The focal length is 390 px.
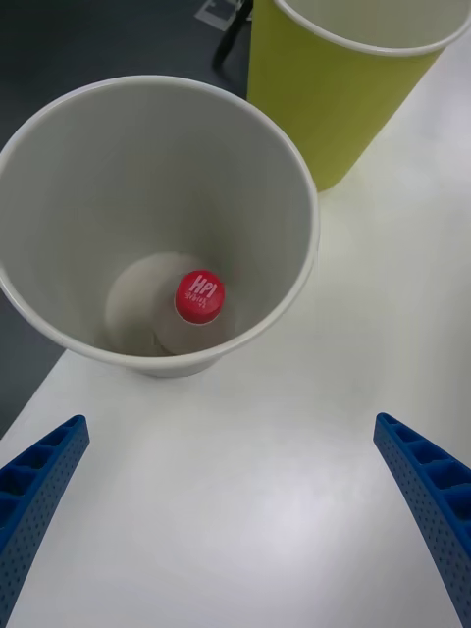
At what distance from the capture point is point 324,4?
44.6 centimetres

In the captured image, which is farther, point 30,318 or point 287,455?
point 287,455

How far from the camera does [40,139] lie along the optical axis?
256 millimetres

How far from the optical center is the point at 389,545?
41.1 centimetres

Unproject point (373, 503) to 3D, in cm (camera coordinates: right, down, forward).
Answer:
(15.4, 20.7, 42.3)

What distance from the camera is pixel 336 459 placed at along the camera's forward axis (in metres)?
0.433

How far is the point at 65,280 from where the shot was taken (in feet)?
1.091

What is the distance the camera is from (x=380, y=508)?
16.61 inches

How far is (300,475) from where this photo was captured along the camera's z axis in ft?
1.389

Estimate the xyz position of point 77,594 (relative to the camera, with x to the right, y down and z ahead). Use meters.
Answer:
(-0.151, 0.268, 0.368)

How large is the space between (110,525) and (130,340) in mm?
193

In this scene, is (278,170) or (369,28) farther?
(369,28)

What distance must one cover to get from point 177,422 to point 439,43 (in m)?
0.430

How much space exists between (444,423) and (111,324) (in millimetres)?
414

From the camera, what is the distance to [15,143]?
24.2 centimetres

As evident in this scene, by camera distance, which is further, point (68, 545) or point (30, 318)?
point (68, 545)

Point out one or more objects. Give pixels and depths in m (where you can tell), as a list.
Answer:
- gray bin [87, 186]: 0.323 m
- bottle [198, 297]
- green bin [323, 108]: 0.378 m

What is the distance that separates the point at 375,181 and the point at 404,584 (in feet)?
1.651
